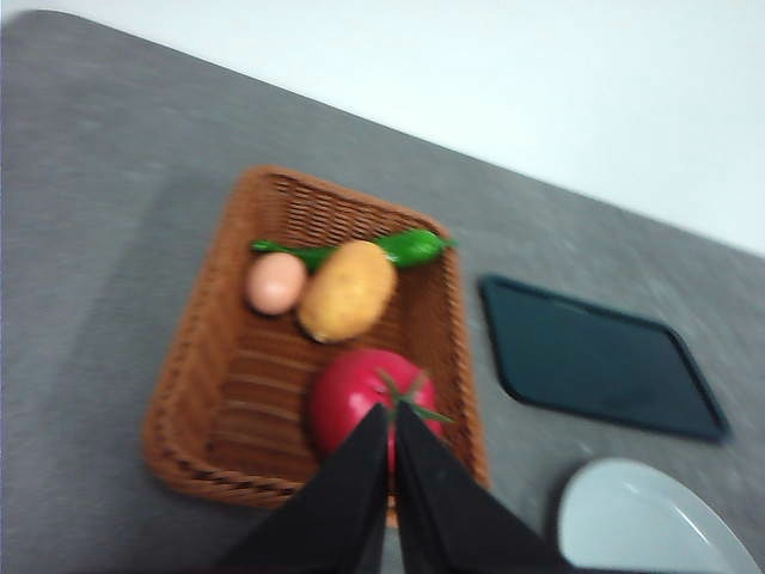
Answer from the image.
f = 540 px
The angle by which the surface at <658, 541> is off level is 2°.
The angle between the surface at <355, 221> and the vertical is 16°.
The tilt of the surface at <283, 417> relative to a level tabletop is 1°.
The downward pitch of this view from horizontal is 39°.
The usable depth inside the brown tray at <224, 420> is 2 inches.
